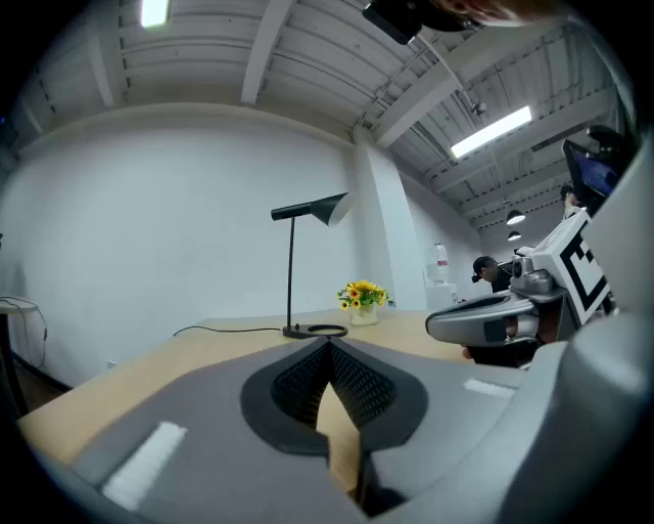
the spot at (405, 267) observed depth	1.3 m
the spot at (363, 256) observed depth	1.4 m
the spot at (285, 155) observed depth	1.3 m
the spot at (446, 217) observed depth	3.2 m
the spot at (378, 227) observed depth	1.4 m
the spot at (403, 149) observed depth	2.5 m
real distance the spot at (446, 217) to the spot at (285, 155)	3.9 m
